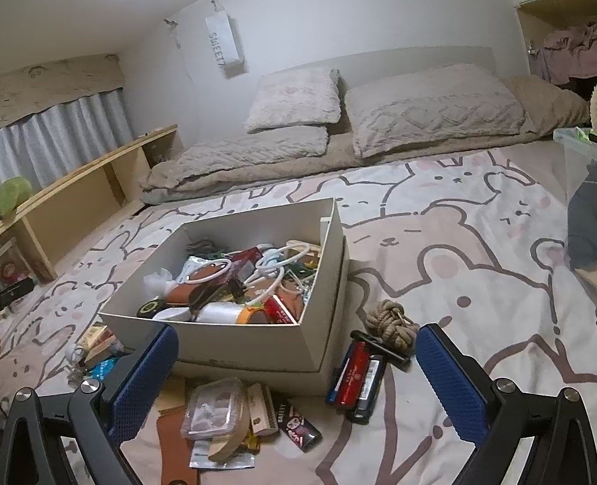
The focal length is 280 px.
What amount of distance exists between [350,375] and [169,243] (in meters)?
0.391

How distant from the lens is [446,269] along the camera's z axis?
0.381 metres

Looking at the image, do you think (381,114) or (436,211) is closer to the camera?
(436,211)

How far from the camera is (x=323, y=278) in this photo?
0.962 ft

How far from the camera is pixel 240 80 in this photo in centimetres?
122.7

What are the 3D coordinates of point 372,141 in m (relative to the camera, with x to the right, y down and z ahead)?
(0.249, -0.336, 0.874)

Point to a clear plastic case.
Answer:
(214,406)

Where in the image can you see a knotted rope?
(389, 323)

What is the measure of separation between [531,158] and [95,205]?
176.3 centimetres

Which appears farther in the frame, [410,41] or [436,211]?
[410,41]

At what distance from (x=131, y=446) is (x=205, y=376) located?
0.485 feet

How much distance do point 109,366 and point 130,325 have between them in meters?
0.138

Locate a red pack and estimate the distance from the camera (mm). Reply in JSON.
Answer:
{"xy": [352, 374], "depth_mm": 268}

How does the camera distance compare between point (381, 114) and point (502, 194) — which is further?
point (381, 114)

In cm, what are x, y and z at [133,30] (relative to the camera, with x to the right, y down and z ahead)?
(-90.6, -116.9, 100.3)

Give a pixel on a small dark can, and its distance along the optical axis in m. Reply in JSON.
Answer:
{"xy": [301, 428], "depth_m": 0.232}

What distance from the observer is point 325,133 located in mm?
1016

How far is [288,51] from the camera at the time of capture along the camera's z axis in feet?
3.650

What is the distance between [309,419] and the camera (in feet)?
0.817

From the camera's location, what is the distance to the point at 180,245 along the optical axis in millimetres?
510

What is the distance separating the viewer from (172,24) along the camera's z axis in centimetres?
106.4

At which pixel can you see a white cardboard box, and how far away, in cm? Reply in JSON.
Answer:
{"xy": [249, 348], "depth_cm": 25.1}
